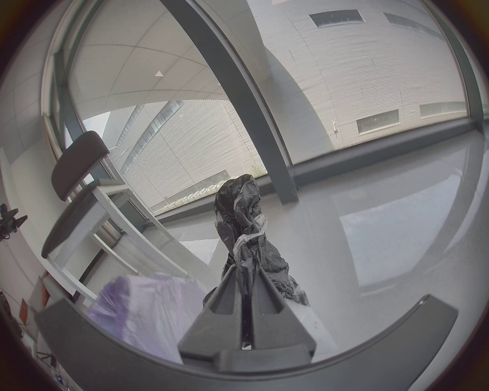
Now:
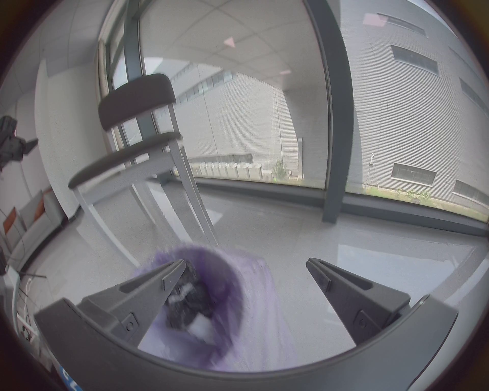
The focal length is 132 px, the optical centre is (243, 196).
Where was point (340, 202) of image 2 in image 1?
[289, 177]
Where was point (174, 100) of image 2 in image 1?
[107, 151]
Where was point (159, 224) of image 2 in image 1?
[140, 270]
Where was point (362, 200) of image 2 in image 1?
[318, 163]
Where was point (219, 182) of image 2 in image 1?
[182, 208]
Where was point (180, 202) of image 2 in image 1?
[155, 242]
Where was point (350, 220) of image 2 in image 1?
[314, 189]
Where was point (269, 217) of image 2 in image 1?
hidden
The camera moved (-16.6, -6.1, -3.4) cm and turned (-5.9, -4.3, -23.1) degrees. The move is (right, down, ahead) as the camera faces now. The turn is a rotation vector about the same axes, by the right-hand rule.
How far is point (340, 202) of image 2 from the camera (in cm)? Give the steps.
Same point in image 1: (289, 177)
Lens distortion: too large to triangulate
Depth: about 41.9 cm
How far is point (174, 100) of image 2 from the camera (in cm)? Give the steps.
Same point in image 1: (107, 151)
Lens distortion: too large to triangulate
Depth: about 49.7 cm
